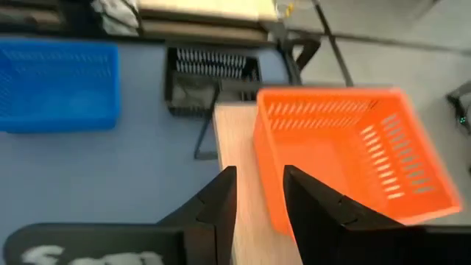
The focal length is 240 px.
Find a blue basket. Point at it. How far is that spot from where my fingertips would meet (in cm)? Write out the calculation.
Where the fingertips would meet: at (259, 174), depth ≈ 10.9 cm
Blue basket: at (59, 76), depth ≈ 33.8 cm
Ahead = object depth - fingertip depth = 33.8 - 10.9 = 22.9 cm
Right of the fingertips ≈ -26.3 cm
Down from the fingertips ≈ -10.1 cm
Distance = √(ahead² + right² + down²) = √(22.9² + (-26.3)² + (-10.1)²) = 36.3 cm
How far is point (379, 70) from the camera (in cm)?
201.7
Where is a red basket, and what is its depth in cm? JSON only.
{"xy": [344, 132], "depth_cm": 26.7}
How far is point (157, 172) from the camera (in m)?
0.324
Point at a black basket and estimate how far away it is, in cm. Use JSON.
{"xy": [202, 66], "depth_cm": 40.6}
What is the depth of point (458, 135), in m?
1.957
